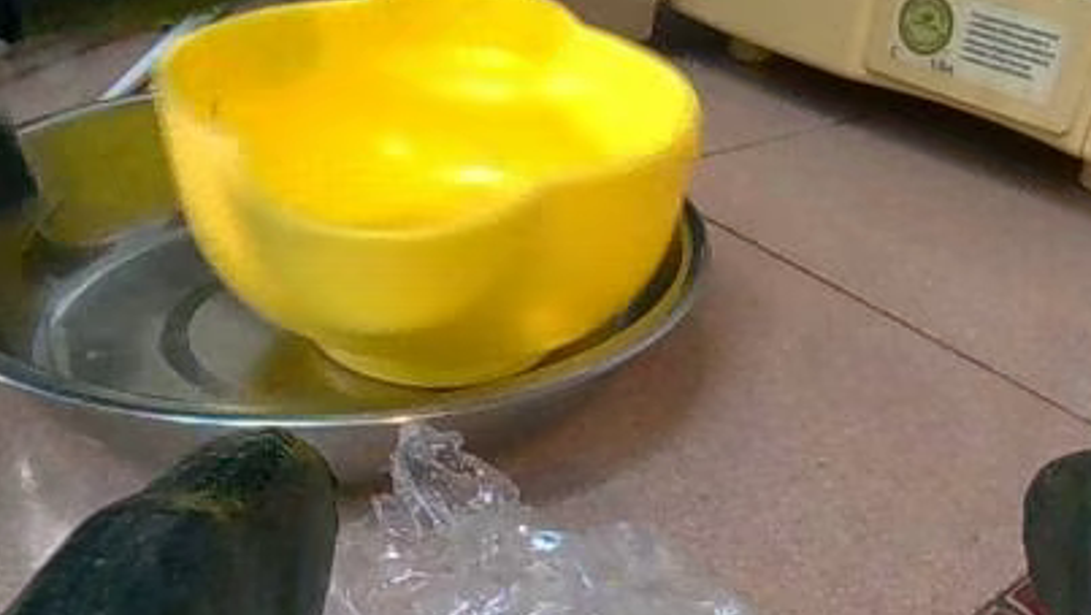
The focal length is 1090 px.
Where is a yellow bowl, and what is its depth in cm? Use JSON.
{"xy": [431, 174], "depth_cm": 26.4}
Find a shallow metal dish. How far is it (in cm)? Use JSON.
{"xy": [96, 310], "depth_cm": 24.9}
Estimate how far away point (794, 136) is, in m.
0.39
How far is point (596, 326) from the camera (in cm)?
21.2
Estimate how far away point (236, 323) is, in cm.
25.0
